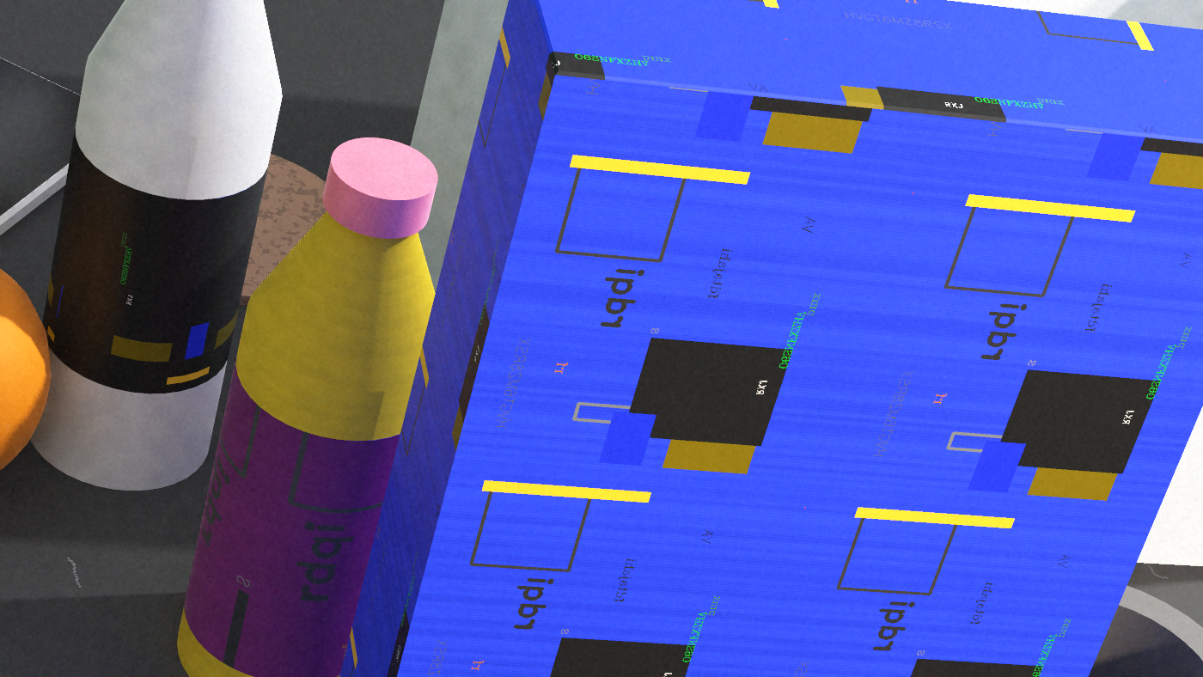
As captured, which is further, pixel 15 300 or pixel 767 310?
pixel 15 300

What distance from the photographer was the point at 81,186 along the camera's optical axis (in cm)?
103.2

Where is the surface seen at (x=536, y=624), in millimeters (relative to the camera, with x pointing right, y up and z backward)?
(-17, -75, -892)

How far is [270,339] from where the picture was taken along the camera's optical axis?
949mm

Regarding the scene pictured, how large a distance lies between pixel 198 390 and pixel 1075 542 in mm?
307

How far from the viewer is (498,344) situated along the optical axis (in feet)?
2.730

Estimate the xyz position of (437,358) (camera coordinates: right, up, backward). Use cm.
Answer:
(-4.2, -0.5, -87.9)

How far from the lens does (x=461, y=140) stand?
1184 millimetres

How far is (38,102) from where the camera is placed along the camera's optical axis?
1236 millimetres

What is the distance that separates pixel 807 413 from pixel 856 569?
5.8 centimetres

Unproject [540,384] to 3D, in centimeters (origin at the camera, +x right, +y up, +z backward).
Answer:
(-1.5, -1.1, -84.2)

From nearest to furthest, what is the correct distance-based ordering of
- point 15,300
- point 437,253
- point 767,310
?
1. point 767,310
2. point 15,300
3. point 437,253

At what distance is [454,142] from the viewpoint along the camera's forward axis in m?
1.193

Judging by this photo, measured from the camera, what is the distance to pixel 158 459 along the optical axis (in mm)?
1082

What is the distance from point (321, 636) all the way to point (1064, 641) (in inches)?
8.71

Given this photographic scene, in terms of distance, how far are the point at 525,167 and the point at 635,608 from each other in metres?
0.145

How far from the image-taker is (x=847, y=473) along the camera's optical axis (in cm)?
87.7

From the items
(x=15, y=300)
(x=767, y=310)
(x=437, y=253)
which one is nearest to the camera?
(x=767, y=310)

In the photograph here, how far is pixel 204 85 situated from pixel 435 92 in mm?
232

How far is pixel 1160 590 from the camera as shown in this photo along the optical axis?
3.838 ft

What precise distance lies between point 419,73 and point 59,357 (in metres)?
0.301

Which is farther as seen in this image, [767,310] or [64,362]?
[64,362]
